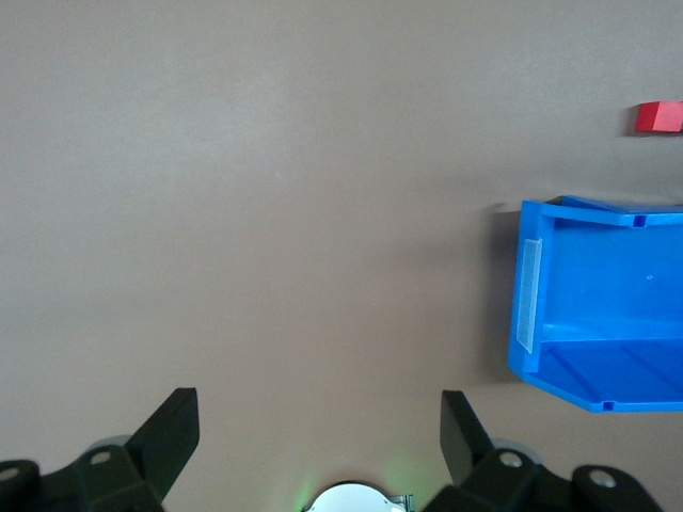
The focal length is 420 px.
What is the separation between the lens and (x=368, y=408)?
2.160ft

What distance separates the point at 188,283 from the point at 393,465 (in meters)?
0.445

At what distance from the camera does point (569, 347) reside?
2.036ft

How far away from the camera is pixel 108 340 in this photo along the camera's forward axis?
0.640 metres

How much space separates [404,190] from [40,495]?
52.1 cm

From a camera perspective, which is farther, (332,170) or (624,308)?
(624,308)

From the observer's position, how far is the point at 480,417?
25.90 inches

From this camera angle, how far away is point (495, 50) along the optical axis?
52.4cm

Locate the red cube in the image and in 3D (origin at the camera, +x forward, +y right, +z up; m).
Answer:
(661, 116), at (0.518, 0.400, 0.182)

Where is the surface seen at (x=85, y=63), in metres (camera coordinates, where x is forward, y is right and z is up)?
(0.540, -0.341, 0.260)

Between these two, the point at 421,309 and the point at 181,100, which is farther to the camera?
the point at 421,309

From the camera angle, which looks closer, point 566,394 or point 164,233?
point 566,394

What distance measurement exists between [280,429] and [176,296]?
272 millimetres

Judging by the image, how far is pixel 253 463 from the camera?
69.0 cm

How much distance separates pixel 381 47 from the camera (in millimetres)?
527

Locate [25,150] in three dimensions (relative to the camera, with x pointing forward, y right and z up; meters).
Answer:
(0.571, -0.445, 0.153)

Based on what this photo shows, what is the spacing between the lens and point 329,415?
66.3 centimetres

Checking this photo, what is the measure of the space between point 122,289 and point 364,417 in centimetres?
42.4
